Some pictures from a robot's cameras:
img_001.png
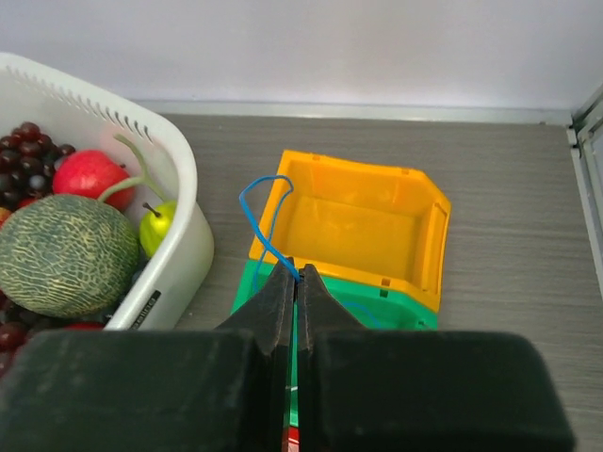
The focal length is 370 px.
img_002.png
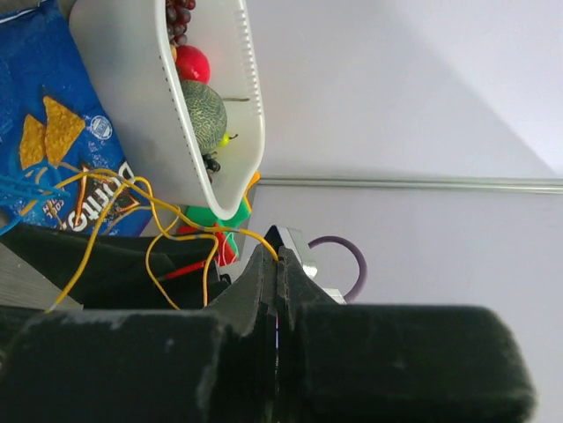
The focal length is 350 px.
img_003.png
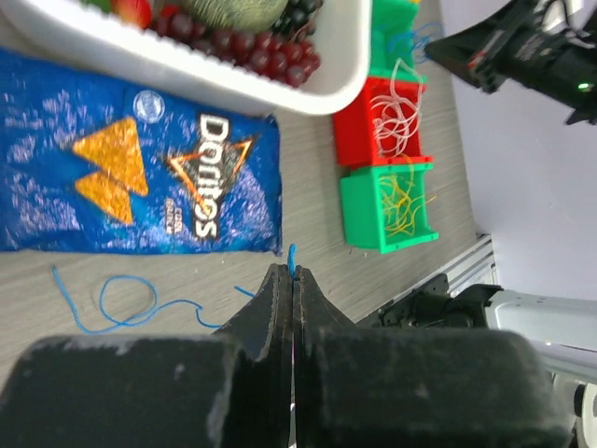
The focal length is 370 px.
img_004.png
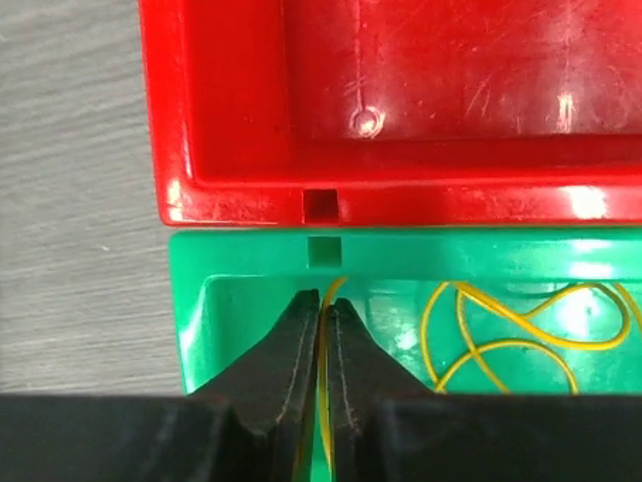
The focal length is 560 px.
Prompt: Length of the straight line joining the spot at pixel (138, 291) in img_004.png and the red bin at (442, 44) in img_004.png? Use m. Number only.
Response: 0.139

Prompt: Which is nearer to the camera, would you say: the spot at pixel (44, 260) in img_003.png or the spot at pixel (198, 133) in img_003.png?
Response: spot at pixel (44, 260) in img_003.png

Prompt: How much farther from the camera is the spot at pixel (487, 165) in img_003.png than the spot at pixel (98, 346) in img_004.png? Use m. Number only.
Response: 0.573

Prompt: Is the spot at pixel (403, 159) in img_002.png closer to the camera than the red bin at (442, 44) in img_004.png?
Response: No.

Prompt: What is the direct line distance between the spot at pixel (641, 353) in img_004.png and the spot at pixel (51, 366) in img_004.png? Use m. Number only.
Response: 0.221

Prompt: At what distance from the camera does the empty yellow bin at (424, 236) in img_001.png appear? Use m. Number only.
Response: 0.372

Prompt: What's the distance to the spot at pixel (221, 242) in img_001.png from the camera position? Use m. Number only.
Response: 0.425

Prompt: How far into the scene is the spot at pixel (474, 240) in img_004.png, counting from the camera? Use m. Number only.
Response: 0.106

